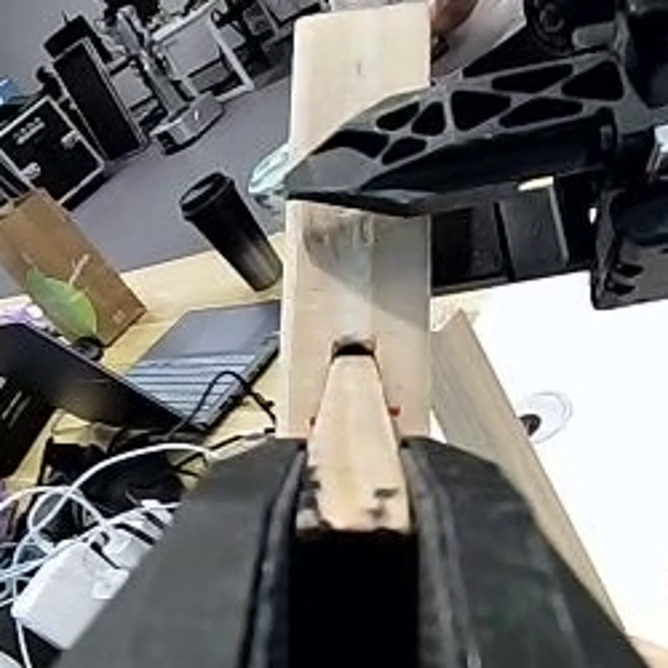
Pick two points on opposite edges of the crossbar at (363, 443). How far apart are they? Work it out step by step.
True size ≈ 1.1 cm
Endpoints: (309, 451), (399, 438)
Apparent size = √((399 − 309)² + (451 − 438)²) = 91 px
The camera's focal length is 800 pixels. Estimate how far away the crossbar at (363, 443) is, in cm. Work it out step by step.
Depth = focal length × true size / apparent size = 800 × 1.1 / 91 = 9.7 cm
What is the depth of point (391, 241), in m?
0.18
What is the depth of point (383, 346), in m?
0.16
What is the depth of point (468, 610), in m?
0.07
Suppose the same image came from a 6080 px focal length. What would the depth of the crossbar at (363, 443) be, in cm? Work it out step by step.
Depth = focal length × true size / apparent size = 6080 × 1.1 / 91 = 73.5 cm
